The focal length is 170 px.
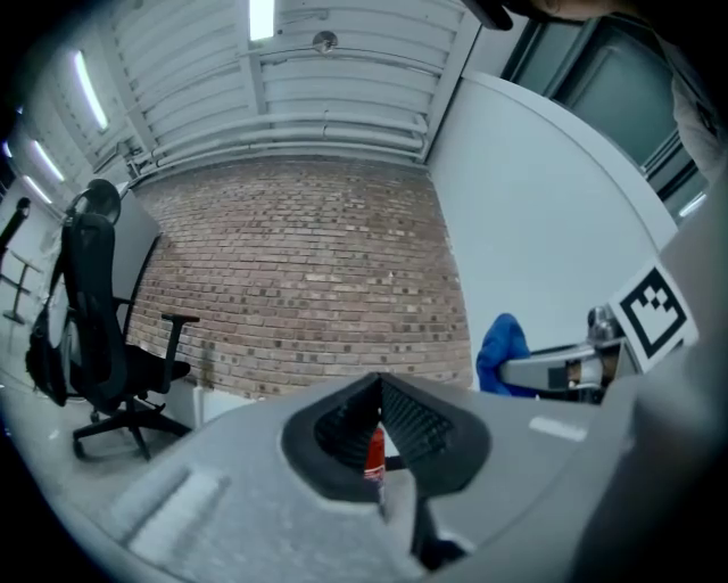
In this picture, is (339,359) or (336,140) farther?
(336,140)

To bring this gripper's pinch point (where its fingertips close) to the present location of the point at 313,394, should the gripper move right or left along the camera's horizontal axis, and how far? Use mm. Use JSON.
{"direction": "left", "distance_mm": 36}

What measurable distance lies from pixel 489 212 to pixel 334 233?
0.97 metres

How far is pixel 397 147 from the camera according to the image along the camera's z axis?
134.8cm

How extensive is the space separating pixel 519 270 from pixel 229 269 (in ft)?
5.26

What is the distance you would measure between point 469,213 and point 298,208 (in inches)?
46.89

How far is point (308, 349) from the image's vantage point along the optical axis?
816mm

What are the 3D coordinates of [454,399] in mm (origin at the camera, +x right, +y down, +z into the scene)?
(40, 52, 67)

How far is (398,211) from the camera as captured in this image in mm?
1243

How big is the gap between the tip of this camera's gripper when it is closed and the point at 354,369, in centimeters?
79.0

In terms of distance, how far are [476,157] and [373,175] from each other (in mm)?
848

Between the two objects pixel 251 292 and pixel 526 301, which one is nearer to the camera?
pixel 526 301

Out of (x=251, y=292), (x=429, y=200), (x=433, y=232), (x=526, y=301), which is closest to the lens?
(x=526, y=301)

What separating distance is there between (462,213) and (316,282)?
1.10 metres

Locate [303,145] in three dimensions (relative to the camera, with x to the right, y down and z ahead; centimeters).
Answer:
(-61.2, -133.0, 126.6)

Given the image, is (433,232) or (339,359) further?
(433,232)

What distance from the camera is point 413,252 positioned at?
3.671ft

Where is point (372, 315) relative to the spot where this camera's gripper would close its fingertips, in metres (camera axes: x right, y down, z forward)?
(0.011, 0.098, 0.815)

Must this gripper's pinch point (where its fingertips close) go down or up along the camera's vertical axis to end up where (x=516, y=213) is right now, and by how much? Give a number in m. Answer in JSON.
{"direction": "up", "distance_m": 0.429}

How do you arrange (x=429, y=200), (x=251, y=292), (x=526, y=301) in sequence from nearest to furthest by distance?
(x=526, y=301) → (x=251, y=292) → (x=429, y=200)

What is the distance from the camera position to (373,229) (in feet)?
3.74

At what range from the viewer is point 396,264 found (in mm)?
1065

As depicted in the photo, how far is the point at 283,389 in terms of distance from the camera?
0.72m

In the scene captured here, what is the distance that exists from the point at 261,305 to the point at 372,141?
1.64 m

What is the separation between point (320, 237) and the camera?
1.06 metres

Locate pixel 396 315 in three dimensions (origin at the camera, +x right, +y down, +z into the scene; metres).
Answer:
(0.153, 0.156, 0.945)

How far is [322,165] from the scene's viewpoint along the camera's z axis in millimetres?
1344
